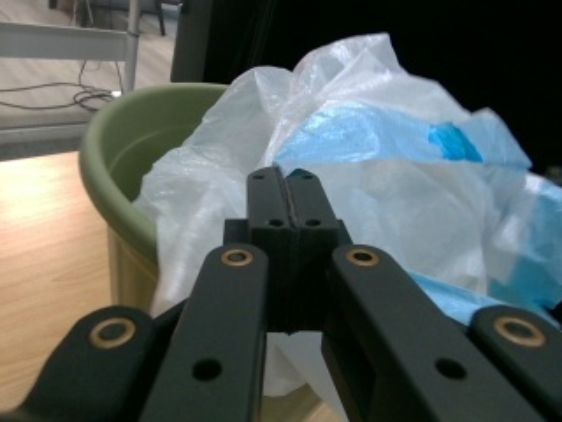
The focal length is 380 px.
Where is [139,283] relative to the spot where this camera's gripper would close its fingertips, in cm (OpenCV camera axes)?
(-6.2, 3.8, 6.1)

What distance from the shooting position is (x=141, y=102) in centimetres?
22.9

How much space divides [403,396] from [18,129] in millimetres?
1923

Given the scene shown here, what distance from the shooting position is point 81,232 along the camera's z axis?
38.7cm

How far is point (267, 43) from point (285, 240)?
161.0cm

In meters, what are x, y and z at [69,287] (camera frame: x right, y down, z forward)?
(-0.191, 0.069, 0.330)

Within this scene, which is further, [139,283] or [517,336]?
[139,283]

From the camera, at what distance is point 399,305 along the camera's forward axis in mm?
65

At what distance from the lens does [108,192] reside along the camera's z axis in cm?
14.5

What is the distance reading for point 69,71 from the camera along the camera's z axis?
2.200m

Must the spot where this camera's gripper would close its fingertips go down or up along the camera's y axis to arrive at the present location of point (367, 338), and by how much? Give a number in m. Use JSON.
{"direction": "down", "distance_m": 0.025}

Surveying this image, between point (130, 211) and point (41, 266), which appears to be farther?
point (41, 266)

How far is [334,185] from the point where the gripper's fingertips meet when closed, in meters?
0.037

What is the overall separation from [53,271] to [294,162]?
30.4 centimetres

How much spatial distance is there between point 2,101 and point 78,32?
0.493 meters

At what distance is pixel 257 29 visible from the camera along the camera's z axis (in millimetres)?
1561

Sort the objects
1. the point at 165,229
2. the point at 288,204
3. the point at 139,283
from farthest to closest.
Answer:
the point at 139,283
the point at 165,229
the point at 288,204

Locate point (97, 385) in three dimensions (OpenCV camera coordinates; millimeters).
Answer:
(-24, 23, 48)

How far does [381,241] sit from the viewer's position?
0.440 feet

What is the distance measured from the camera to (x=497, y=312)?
6.4 centimetres

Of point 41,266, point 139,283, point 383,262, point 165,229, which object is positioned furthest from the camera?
point 41,266

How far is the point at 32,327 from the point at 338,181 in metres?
0.285

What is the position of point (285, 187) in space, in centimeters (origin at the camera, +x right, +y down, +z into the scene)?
(0.1, -0.7, 11.0)

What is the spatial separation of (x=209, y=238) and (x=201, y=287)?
51mm

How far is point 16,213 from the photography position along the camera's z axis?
0.381 m

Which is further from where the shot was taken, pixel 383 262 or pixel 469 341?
pixel 383 262

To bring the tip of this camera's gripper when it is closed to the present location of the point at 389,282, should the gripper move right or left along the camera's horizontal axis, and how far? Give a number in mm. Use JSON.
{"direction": "right", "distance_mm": 22}
